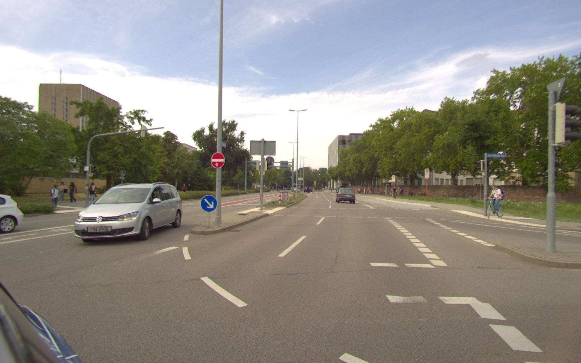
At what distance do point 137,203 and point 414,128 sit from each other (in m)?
54.3

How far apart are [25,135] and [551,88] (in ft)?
92.6

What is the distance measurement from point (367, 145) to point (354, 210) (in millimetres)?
54709

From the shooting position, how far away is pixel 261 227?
11121 millimetres

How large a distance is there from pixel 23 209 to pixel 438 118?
55074 mm

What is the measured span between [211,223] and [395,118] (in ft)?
202

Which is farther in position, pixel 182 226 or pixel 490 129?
pixel 490 129

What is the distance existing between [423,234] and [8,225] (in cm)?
1412

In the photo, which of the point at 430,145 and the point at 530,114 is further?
the point at 430,145

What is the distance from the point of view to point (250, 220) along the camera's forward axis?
13.2 metres

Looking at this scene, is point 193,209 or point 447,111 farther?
point 447,111

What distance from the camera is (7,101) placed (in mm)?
23380

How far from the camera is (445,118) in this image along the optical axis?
5088 centimetres

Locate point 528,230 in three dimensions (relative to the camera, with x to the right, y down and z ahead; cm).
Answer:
(930, 188, 1160)

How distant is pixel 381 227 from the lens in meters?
11.2

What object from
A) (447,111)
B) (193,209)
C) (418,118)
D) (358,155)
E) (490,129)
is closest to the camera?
(193,209)

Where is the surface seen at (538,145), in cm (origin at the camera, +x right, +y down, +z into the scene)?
(4090, -547, 4890)

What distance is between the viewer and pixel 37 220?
38.5 ft

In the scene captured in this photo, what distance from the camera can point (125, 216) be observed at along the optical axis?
8494 mm

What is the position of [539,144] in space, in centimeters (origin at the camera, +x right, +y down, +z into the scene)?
(3376, -472, 4020)

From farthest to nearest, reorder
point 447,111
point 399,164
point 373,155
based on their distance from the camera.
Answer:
point 373,155, point 399,164, point 447,111

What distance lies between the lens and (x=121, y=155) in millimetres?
36278

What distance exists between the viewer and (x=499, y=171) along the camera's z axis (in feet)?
148
